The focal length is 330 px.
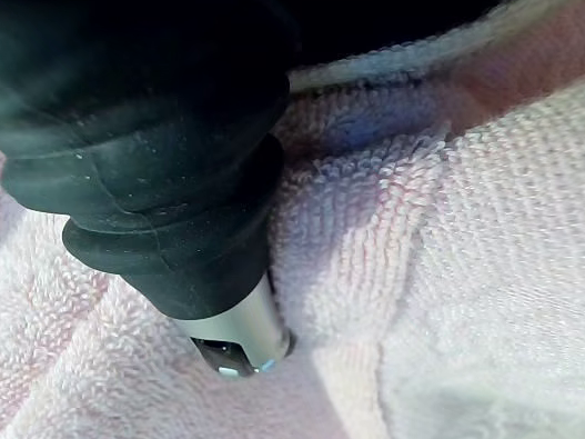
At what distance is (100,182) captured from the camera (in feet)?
0.228

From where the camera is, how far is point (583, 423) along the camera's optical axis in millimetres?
108

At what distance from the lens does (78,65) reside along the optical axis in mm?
56

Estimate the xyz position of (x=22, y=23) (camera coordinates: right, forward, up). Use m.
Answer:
(-0.041, 0.051, 0.030)

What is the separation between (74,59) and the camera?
5.5 centimetres

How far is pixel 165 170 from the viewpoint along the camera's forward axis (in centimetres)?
6.9

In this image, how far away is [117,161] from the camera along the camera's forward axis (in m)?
0.068

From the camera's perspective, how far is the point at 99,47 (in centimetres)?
5.6

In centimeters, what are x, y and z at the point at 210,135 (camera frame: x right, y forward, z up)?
(-1.7, 7.0, 1.8)

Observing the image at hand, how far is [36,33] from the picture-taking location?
0.172 feet

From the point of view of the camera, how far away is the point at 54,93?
0.187ft

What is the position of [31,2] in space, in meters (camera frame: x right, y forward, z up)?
(-0.040, 0.051, 0.033)
